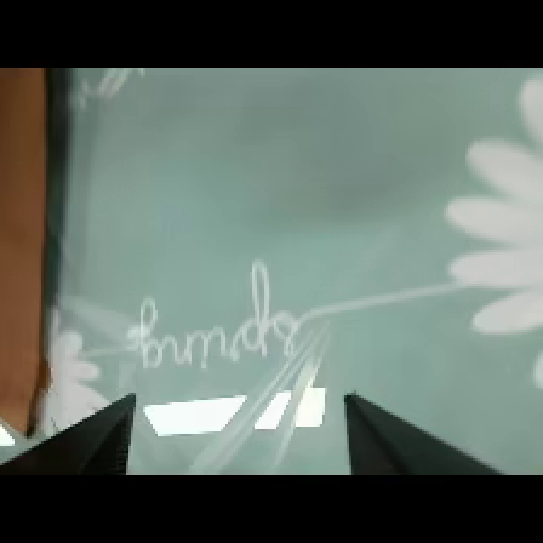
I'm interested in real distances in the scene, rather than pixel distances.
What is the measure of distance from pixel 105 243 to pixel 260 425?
4.60 inches

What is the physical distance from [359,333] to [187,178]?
9.5cm

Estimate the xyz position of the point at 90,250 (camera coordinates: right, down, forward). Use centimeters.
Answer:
(-7.1, -2.5, 27.2)

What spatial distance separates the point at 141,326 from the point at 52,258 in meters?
0.059

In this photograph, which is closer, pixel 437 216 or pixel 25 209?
pixel 437 216

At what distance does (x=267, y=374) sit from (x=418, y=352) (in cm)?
7.0

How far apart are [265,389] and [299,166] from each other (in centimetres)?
10.9

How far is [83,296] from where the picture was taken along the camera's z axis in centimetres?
29.1

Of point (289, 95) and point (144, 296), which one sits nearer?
point (289, 95)

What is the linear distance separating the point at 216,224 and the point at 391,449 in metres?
0.119

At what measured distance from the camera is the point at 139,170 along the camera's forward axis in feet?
0.777

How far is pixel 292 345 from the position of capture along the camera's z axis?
24.4 cm

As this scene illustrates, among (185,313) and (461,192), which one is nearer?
(461,192)

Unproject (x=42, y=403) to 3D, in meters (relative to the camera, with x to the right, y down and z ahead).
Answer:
(-0.123, 0.065, 0.356)

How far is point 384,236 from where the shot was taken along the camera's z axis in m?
0.203

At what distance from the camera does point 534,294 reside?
188mm

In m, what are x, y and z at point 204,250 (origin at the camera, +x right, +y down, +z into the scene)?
(-0.013, -0.022, 0.241)

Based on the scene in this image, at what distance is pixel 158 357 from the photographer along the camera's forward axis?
11.26 inches

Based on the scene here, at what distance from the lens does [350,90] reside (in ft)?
0.609

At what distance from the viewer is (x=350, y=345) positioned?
231mm

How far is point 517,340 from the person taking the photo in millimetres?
199
